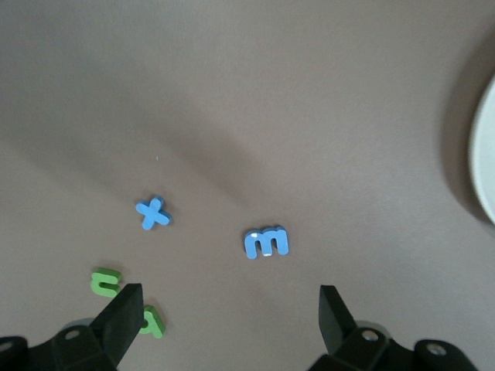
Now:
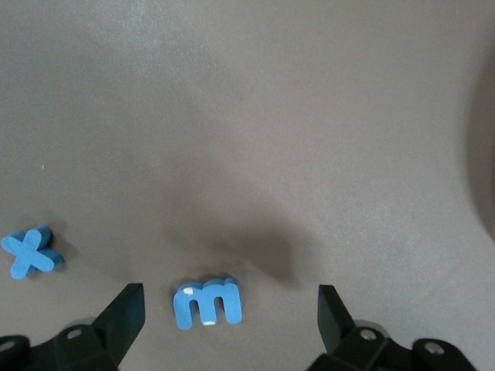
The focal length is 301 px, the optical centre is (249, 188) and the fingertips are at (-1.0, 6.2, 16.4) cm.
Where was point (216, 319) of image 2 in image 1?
[272, 252]
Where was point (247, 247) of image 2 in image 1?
[290, 207]
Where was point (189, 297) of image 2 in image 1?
[255, 238]
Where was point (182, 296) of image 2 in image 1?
[250, 238]
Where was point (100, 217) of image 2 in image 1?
[194, 190]
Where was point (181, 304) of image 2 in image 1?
[249, 243]
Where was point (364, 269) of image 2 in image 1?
[368, 219]
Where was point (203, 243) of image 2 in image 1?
[262, 204]
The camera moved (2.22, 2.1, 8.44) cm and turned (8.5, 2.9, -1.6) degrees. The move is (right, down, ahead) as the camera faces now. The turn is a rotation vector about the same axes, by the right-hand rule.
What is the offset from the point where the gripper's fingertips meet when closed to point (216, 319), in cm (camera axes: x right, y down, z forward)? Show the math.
Match in image 1: (272, 252)
Lens distortion: small
With the camera's turn undone = (272, 252) rotated by (-8.5, -2.9, 1.6) degrees = (255, 301)
Parallax in x = 255 − 216 = 39 px
Pixels from centre = 255 − 249 = 6 px
Depth = (focal length × move right − pixels from centre × move ahead) / parallax = (301 × 2.22 − 6 × 8.44) / 39 = (668.22 − 50.64) / 39 = 617.58 / 39 = 15.8 cm
Right of the camera = (x − centre x) × depth / focal length = (216 − 249) × 15.8 / 301 = -1.7 cm
Down from the camera = (y − centre y) × depth / focal length = (319 − 188) × 15.8 / 301 = 6.9 cm
Offset = (right, down, depth) − fingertips = (-1.7, 6.9, 15.8) − (-1.0, 6.2, 16.4) = (-0.7, 0.7, -0.6) cm
Would the fingertips close on that exact spot? yes
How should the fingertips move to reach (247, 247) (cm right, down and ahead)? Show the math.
Match in image 1: (290, 207)
Lens distortion: small
With the camera's turn undone = (290, 207) rotated by (-8.5, -2.9, 1.6) degrees = (274, 253)
Parallax in x = 274 − 247 = 27 px
Pixels from centre = 274 − 249 = 25 px
Depth = (focal length × move right − pixels from centre × move ahead) / parallax = (301 × 2.22 − 25 × 8.44) / 27 = (668.22 − 211) / 27 = 457.22 / 27 = 16.9 cm
Right of the camera = (x − centre x) × depth / focal length = (247 − 249) × 16.9 / 301 = -0.1 cm
Down from the camera = (y − centre y) × depth / focal length = (247 − 188) × 16.9 / 301 = 3.3 cm
Offset = (right, down, depth) − fingertips = (-0.1, 3.3, 16.9) − (-1.0, 6.2, 16.4) = (0.9, -2.9, 0.5) cm
Would the fingertips close on that exact spot? no
